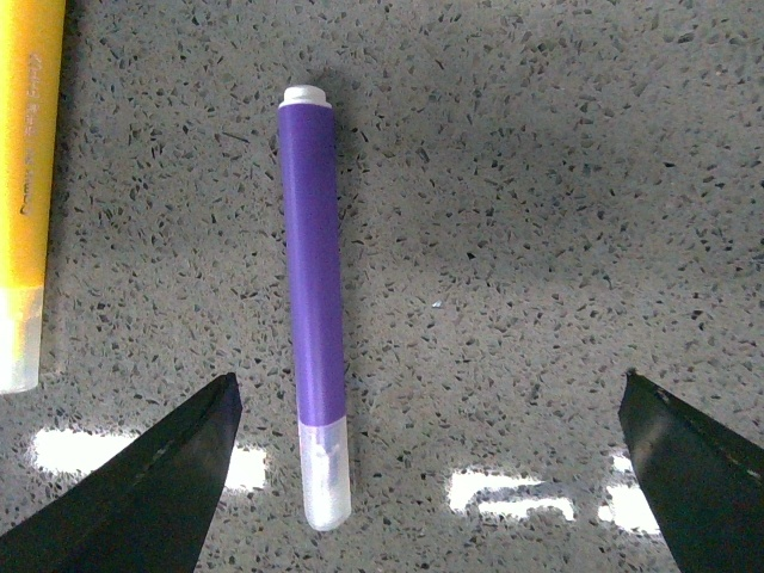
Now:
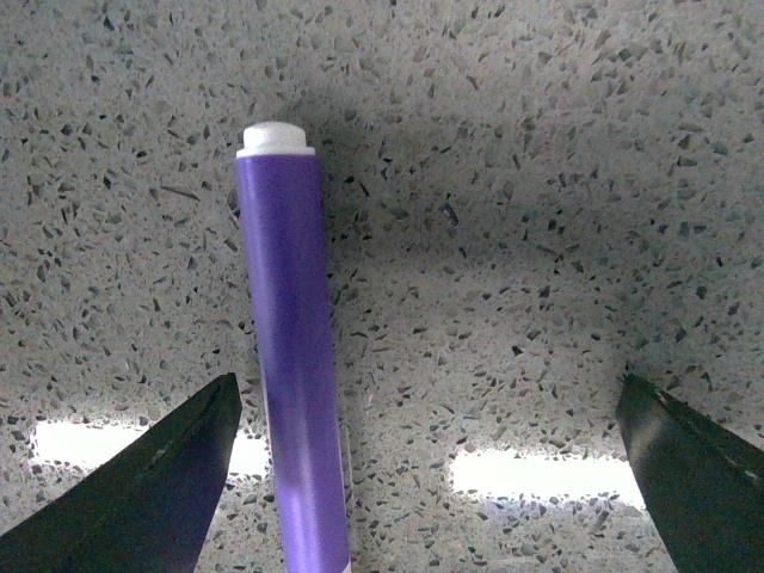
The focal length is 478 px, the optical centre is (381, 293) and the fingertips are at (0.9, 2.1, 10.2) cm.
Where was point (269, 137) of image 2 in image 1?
[302, 92]
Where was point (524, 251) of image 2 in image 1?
[475, 182]
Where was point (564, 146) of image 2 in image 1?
[501, 109]
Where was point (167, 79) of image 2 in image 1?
[232, 58]
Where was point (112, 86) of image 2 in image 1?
[194, 62]
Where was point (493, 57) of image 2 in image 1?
[453, 48]
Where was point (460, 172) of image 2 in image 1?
[430, 125]
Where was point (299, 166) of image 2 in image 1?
[321, 112]
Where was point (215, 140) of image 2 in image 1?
[262, 100]
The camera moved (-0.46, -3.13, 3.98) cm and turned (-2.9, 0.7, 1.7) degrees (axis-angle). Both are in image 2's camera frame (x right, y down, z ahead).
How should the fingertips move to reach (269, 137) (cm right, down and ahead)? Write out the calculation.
Same point in image 1: (302, 92)
Lens distortion: small
Corrected for the turn = (302, 92) rotated by (2.9, -0.7, -1.7) degrees = (288, 65)
Shift in y = 65 - 137 = -72 px
Pixels from centre = 65 - 293 = -228 px
Depth = (focal length * move down - pixels from centre * move ahead) / shift = (478 * (-3.13) - (-228) * 3.98) / (-72) = (-1496.14 - (-907.44)) / (-72) = -588.7 / (-72) = 8.2 cm
Right of the camera = (x - centre x) * depth / focal length = (269 - 381) * 8.2 / 478 = -1.9 cm
Down from the camera = (y - centre y) * depth / focal length = (137 - 293) * 8.2 / 478 = -2.7 cm
Offset = (right, down, depth) - fingertips = (-1.9, -2.7, 8.2) - (0.9, 2.1, 10.2) = (-2.8, -4.8, -2.0) cm
Between the fingers? no
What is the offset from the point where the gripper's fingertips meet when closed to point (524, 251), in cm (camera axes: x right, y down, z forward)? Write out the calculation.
Same point in image 1: (475, 182)
Lens distortion: small
Corrected for the turn = (475, 182) rotated by (2.9, -0.7, -1.7) degrees = (466, 154)
Shift in y = 154 - 251 = -97 px
Pixels from centre = 154 - 293 = -139 px
Depth = (focal length * move down - pixels from centre * move ahead) / shift = (478 * (-3.13) - (-139) * 3.98) / (-97) = (-1496.14 - (-553.22)) / (-97) = -942.92 / (-97) = 9.7 cm
Right of the camera = (x - centre x) * depth / focal length = (524 - 381) * 9.7 / 478 = 2.9 cm
Down from the camera = (y - centre y) * depth / focal length = (251 - 293) * 9.7 / 478 = -0.9 cm
Offset = (right, down, depth) - fingertips = (2.9, -0.9, 9.7) - (0.9, 2.1, 10.2) = (2.0, -3.0, -0.5) cm
Between the fingers? no
